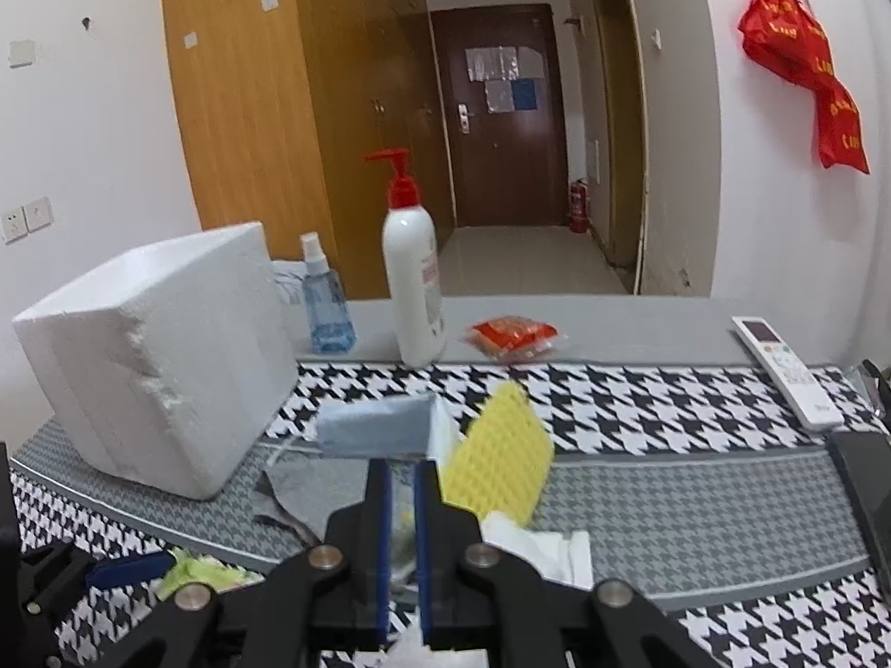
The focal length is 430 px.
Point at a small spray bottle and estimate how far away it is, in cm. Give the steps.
Pixel: (327, 314)
Edge pixels: (317, 233), (335, 353)
Apparent span = √((335 − 317)² + (353 − 233)²) = 121 px
Real span ≈ 12.7 cm
Distance from the camera = focal length × real span / apparent span = 430 × 12.7 / 121 = 45.1 cm
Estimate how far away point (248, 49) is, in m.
1.149
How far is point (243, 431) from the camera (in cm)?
32.2
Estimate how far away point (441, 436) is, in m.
0.245
